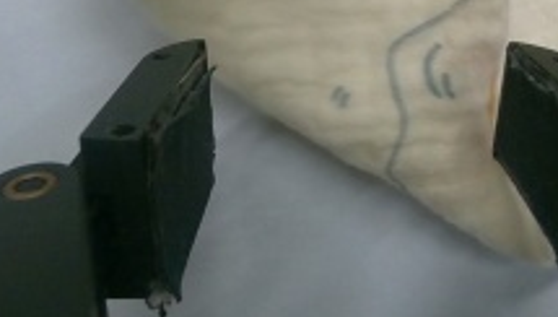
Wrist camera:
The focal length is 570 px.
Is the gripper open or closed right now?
It is open.
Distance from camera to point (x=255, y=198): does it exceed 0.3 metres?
No.
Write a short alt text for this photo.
Dark gripper jaws in front of a cream, cloth-like piece with grey markings on a pale surface.
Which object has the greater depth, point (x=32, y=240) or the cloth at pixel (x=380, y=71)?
The cloth at pixel (x=380, y=71).
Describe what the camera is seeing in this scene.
Two dark gripper jaws come in from the left and right sides of the view. Between and behind them is a cream-coloured, cloth-like piece with grey lines and short marks on it, tapering toward the lower right. The background is a plain pale grey-white surface.
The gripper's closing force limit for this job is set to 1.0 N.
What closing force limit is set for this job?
The closing force limit is set to 1.0 N.
